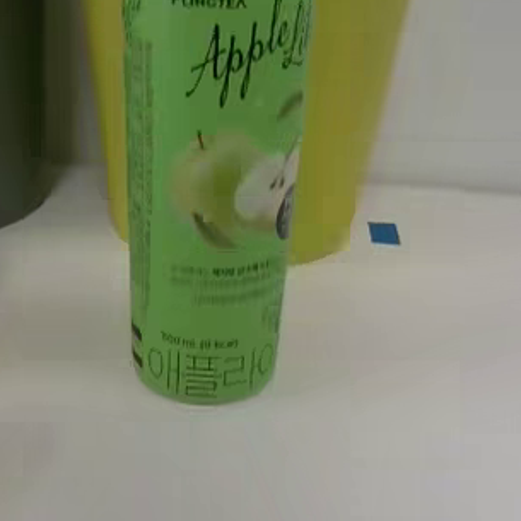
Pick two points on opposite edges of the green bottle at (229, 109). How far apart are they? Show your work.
Actual size ≈ 6.0 cm
Endpoints: (125, 109), (304, 109)
Size in the image = 304 − 125 = 179 px
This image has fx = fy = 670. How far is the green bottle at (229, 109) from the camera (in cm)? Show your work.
Distance = focal length × actual size / size in the image = 670 × 6.0 / 179 = 22.5 cm
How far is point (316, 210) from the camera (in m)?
0.380
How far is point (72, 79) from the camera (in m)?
0.483
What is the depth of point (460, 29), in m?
0.467
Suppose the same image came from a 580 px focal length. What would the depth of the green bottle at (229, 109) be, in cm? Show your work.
Distance = focal length × actual size / size in the image = 580 × 6.0 / 179 = 19.4 cm
